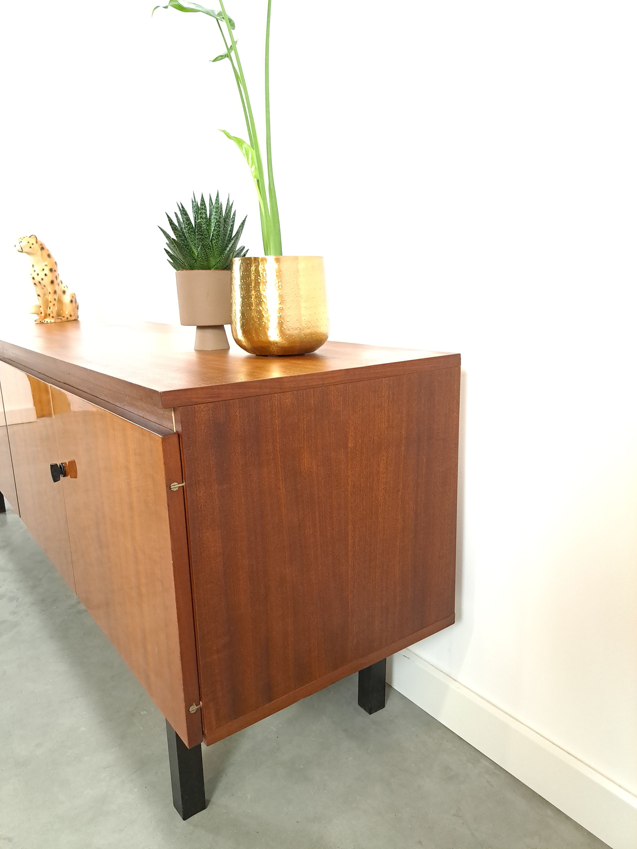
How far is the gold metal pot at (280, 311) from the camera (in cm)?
92.1
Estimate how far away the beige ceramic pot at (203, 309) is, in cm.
101.3
